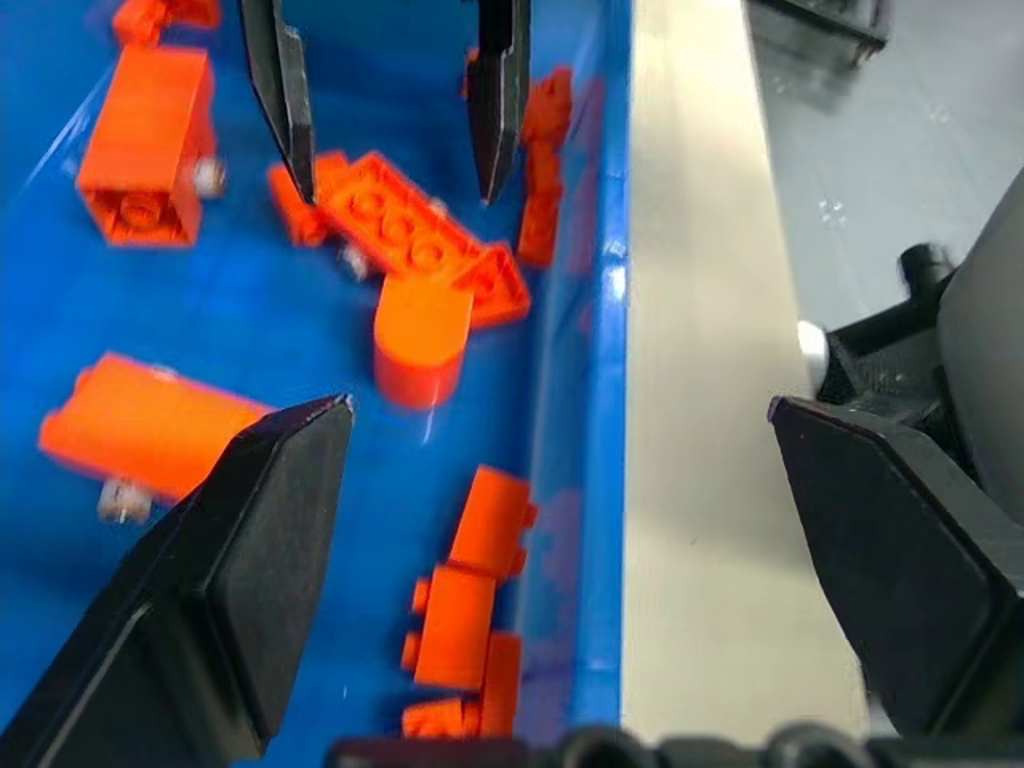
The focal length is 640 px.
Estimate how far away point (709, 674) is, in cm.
19.6
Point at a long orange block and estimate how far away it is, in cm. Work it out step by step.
Pixel: (151, 428)
Endpoints: (131, 481), (172, 371)
Apparent size = √((172 − 131)² + (481 − 371)²) = 117 px
Physical size ≈ 3.2 cm
Depth = focal length × physical size ÷ apparent size = 640 × 3.2 ÷ 117 = 17.5 cm
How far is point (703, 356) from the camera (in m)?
0.26
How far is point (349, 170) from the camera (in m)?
0.23
